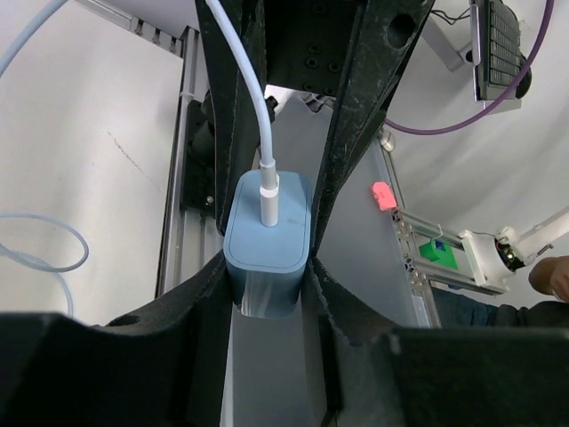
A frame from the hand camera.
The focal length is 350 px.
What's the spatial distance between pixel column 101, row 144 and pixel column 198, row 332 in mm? 430
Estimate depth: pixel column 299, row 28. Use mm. 136
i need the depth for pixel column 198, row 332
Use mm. 74
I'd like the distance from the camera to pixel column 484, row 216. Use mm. 1001
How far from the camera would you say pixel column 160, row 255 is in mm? 425
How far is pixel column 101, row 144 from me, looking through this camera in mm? 432
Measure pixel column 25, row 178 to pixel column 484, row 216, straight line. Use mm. 1070
